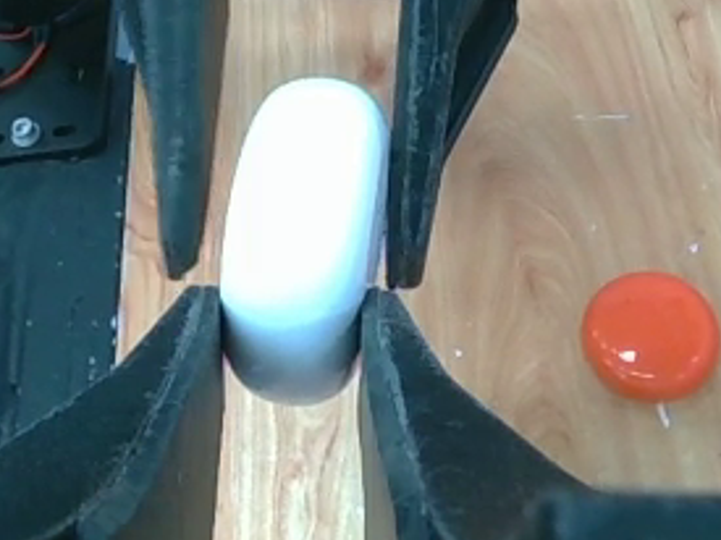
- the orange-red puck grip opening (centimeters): 4.8
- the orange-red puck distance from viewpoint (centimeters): 37.0
